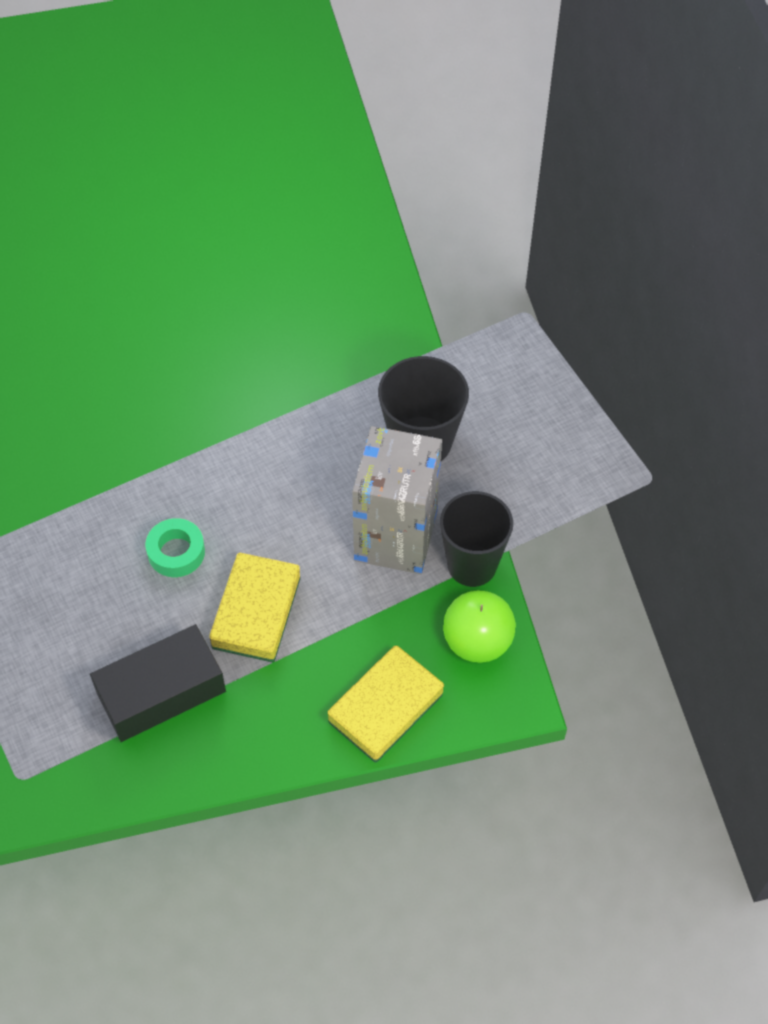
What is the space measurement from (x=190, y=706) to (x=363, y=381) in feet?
1.347

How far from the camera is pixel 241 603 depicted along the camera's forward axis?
1.457 metres

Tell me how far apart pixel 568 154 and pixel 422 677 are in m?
1.090

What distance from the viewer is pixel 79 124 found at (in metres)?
1.827

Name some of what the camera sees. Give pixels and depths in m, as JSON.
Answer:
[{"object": "box", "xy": [396, 499], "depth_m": 1.397}, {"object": "sponge", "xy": [255, 607], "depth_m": 1.455}]

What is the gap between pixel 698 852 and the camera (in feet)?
6.948

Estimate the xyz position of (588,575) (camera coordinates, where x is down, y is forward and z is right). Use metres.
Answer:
(0.097, 2.349, 0.313)

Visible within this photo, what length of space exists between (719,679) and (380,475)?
81.2 cm

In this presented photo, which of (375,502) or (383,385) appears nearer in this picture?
(375,502)

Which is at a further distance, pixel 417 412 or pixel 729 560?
pixel 729 560

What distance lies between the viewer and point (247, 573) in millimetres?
1474

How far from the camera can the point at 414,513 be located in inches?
55.49

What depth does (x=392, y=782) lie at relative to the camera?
2.170m

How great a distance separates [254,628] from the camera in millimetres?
1443

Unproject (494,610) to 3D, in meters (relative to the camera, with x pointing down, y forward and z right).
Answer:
(0.091, 1.414, 0.102)

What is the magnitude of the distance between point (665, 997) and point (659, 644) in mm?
515

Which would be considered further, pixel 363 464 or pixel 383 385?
pixel 383 385

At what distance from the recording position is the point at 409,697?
1407mm
